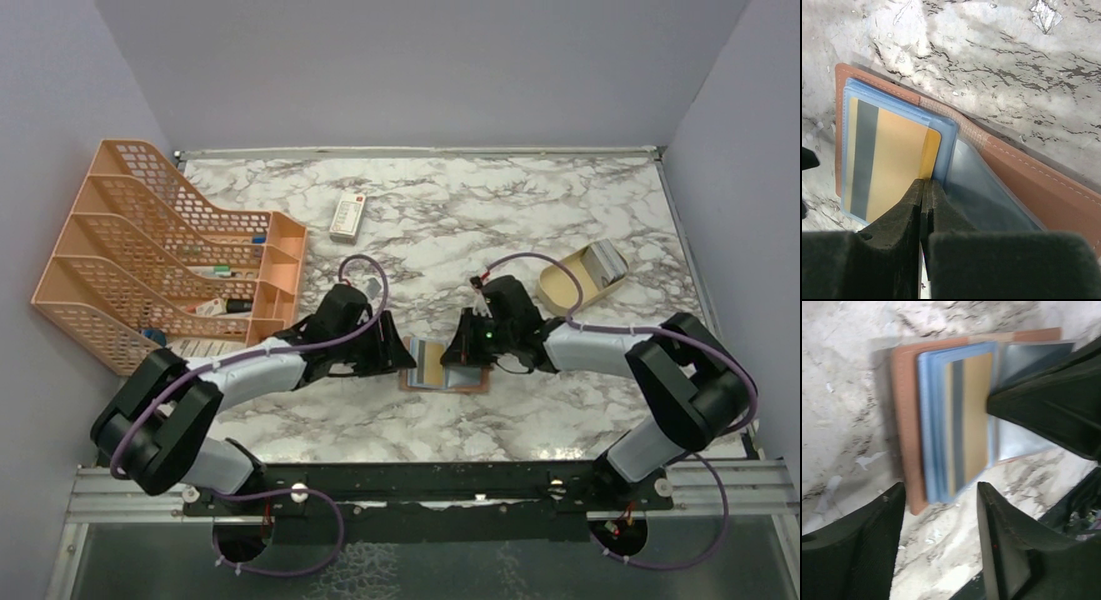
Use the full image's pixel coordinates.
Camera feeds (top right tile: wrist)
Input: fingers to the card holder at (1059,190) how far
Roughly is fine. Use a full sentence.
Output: From the end effector fingertips to the card holder at (1059,190) it is 7 centimeters.
